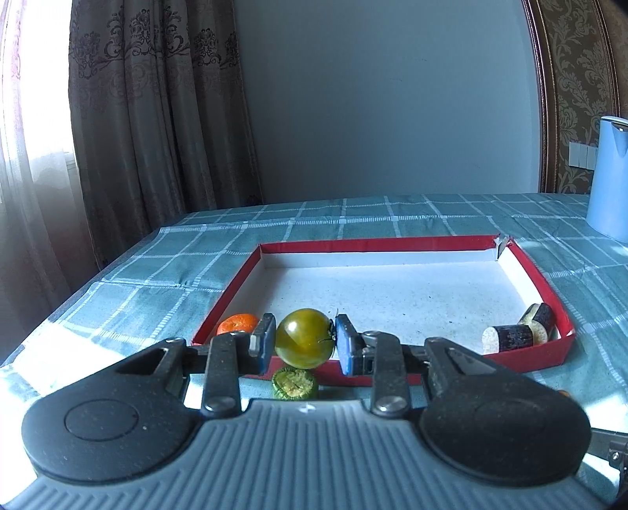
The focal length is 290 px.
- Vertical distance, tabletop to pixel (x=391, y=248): 22 mm
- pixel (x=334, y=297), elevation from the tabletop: 0 mm
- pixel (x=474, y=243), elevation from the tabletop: 25 mm
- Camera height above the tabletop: 179 mm
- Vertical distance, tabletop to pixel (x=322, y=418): 121 mm
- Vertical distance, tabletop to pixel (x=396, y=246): 25 mm
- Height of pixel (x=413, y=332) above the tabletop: 0 mm
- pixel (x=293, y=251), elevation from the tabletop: 23 mm
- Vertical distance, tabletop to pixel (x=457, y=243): 26 mm
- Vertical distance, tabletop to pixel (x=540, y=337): 29 mm
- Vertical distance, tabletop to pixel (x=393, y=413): 118 mm
